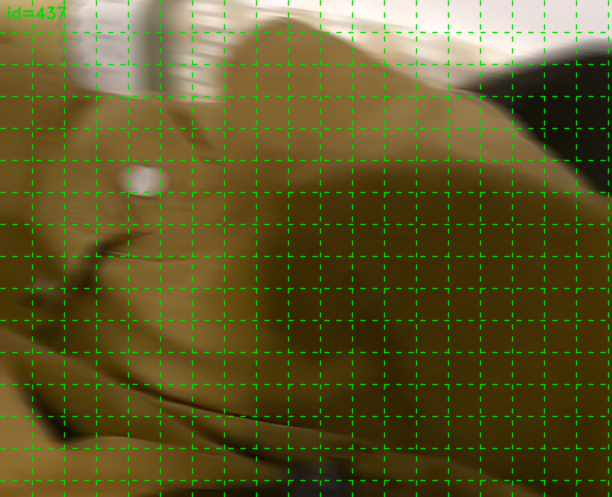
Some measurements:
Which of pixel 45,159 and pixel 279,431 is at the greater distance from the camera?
pixel 45,159
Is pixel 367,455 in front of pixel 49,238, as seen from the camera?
Yes
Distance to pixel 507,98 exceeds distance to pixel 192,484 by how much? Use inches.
3.2
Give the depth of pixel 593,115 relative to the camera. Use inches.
7.5
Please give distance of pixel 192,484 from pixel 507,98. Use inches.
6.3
